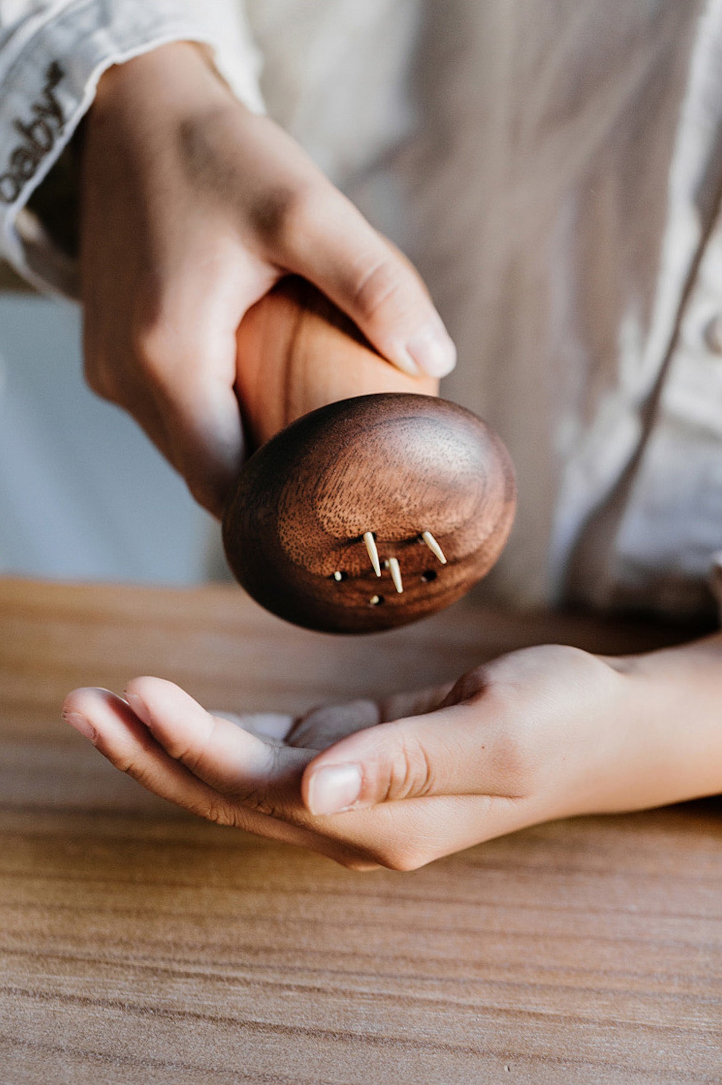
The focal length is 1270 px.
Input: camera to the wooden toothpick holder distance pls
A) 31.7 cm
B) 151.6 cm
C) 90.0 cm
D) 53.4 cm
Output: A
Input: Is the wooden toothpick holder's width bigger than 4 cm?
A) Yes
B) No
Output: A
